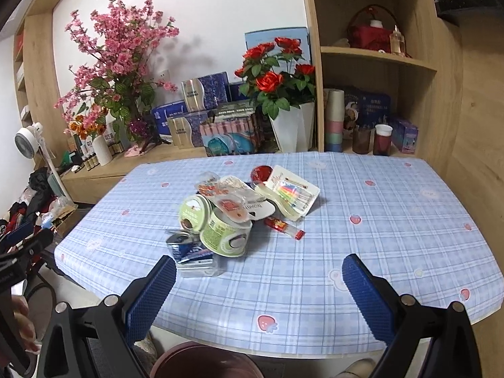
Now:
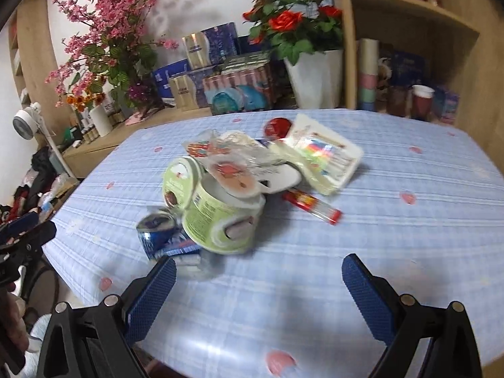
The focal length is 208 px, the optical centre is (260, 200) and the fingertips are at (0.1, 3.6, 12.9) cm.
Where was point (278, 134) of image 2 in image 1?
[261, 178]
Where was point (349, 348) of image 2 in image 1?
[310, 313]
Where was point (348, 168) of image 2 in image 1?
[309, 202]
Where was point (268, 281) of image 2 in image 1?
[256, 275]
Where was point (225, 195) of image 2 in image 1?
[229, 220]
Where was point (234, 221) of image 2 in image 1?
[235, 236]
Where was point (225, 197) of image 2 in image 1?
[229, 222]
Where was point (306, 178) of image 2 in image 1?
[280, 210]
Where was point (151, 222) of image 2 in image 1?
[176, 239]
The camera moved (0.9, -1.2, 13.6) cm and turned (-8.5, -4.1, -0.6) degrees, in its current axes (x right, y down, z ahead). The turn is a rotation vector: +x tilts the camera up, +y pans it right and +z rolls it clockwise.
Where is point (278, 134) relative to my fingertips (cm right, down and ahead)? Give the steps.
Match in image 1: (261, 178)
Lens distortion: too large to triangulate
Depth ≈ 33.9 cm
Right of the camera ≈ 3.1 cm
Down from the camera ≈ -11.2 cm
Offset = (right, down, depth) − fingertips = (3.1, -11.2, 33.9) − (0.1, 3.6, 12.9) = (3.0, -14.8, 21.0) cm
If I closed now, would that point be between the fingertips? no
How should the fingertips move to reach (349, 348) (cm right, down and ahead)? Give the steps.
Match in image 1: (310, 313)
Lens distortion: too large to triangulate
Depth ≈ 13.9 cm
Right of the camera ≈ 8.1 cm
Down from the camera ≈ 13.5 cm
Offset = (right, down, depth) − fingertips = (8.1, 13.5, 13.9) − (0.1, 3.6, 12.9) = (8.0, 9.9, 1.0) cm
If I closed now, would that point be between the fingertips? no
